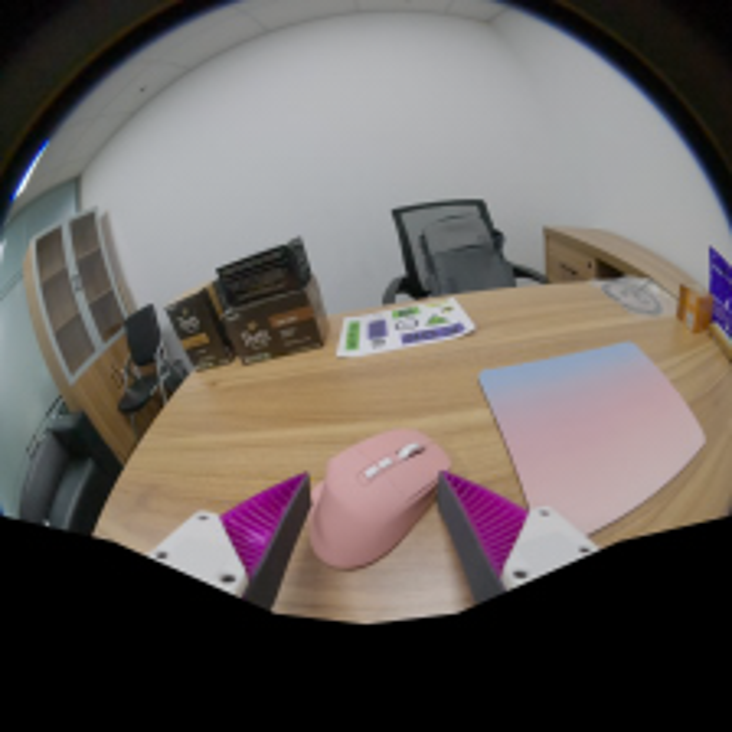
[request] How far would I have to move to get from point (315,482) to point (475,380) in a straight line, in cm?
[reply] 19.7 cm
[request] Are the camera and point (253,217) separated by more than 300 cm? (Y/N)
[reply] N
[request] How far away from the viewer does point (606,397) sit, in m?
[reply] 0.215 m
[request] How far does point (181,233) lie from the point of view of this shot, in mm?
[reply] 1447 mm
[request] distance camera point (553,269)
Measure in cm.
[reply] 107.0 cm
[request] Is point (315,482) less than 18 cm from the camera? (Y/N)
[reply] N
